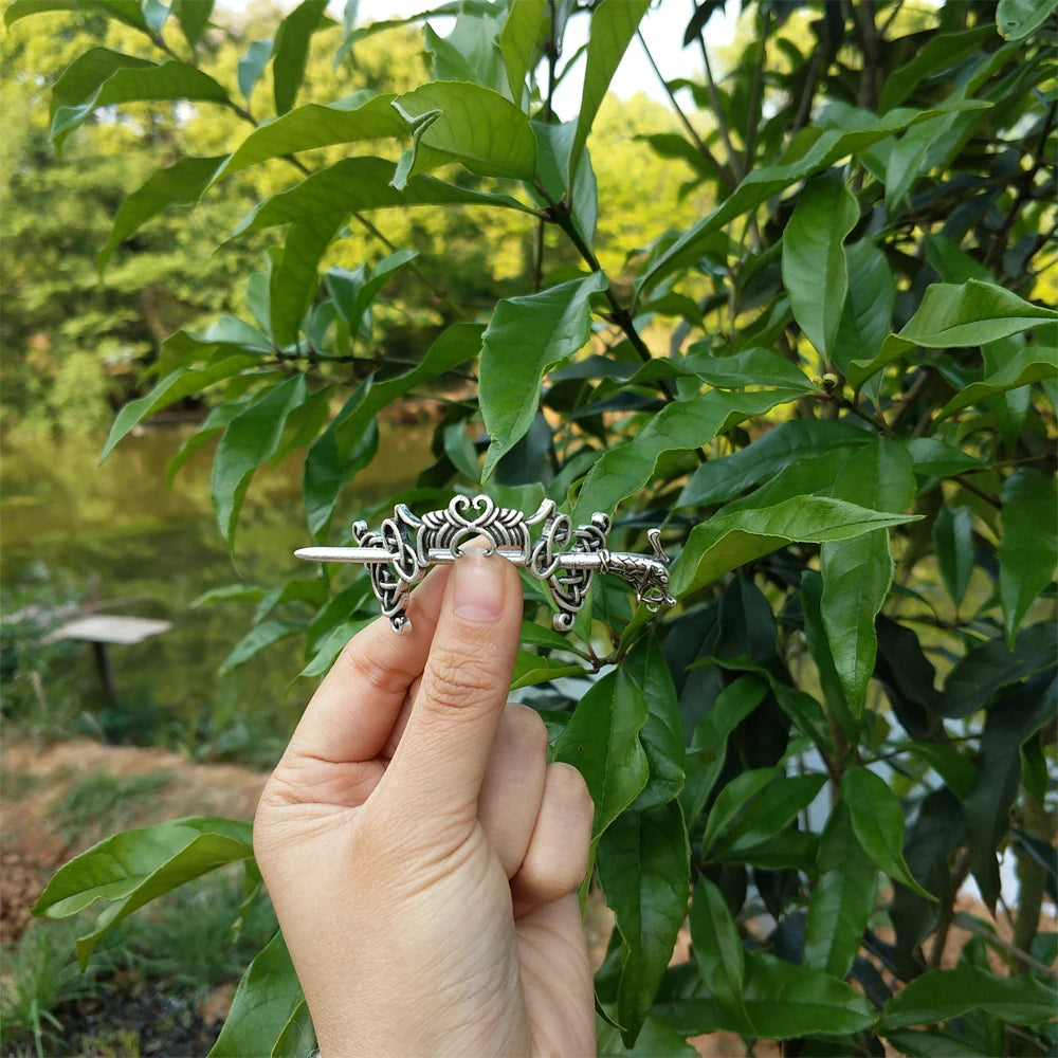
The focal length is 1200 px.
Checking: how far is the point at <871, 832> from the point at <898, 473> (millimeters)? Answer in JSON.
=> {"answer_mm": 115}
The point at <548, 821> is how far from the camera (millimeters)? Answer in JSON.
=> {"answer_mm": 298}
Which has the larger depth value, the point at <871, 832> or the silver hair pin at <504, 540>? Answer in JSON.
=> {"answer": "point at <871, 832>"}
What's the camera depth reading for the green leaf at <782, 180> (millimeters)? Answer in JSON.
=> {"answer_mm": 308}
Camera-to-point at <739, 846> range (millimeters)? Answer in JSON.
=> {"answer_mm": 374}
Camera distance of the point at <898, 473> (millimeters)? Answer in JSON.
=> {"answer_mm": 294}
